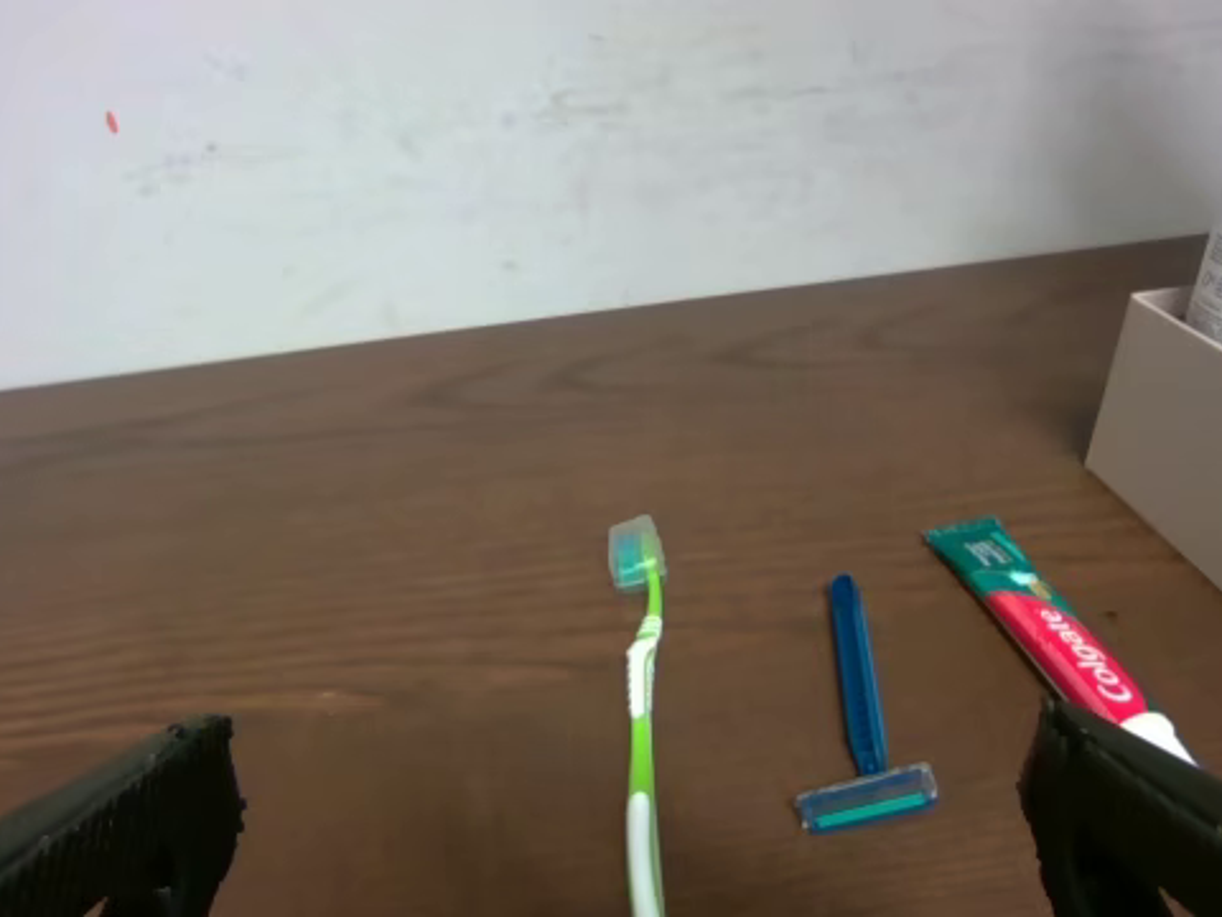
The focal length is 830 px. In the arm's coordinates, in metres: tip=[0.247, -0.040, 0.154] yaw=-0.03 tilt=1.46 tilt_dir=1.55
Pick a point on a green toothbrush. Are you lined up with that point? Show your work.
Green toothbrush: at (635, 538)
Where the gripper would land if lowered straight down: below the image
Gap right in the image ≈ 0.001 m
Gap up in the image ≈ 0.233 m
Image right, in the arm's axes = (cos(yaw), sin(yaw)) = (cos(-0.03), sin(-0.03)) = (1.000, -0.030)
Image up, in the arm's axes = (-sin(yaw), cos(yaw)) = (0.030, 1.000)
Move = gap right × image right + gap up × image up = 0.001 × (1.000, -0.030) + 0.233 × (0.030, 1.000) = (0.008, 0.233) m
Goal = tip + move = (0.247, -0.040) + (0.008, 0.233) = (0.255, 0.193) m
Length of the move = √(0.008² + 0.233²) = 0.233 m
Lined up (within 0.02 m)? 0.233 ≥ 0.02, so no
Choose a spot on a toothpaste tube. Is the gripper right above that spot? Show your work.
Toothpaste tube: at (973, 546)
Where the gripper would land if lowered straight down: below the image
Gap right in the image ≈ 0.145 m
Gap up in the image ≈ 0.214 m
Image right, in the arm's axes = (cos(yaw), sin(yaw)) = (cos(-0.03), sin(-0.03)) = (1.000, -0.030)
Image up, in the arm's axes = (-sin(yaw), cos(yaw)) = (0.030, 1.000)
Move = gap right × image right + gap up × image up = 0.145 × (1.000, -0.030) + 0.214 × (0.030, 1.000) = (0.151, 0.210) m
Goal = tip + move = (0.247, -0.040) + (0.151, 0.210) = (0.398, 0.170) m
Length of the move = √(0.151² + 0.210²) = 0.259 m
Lined up (within 0.02 m)? 0.259 ≥ 0.02, so no
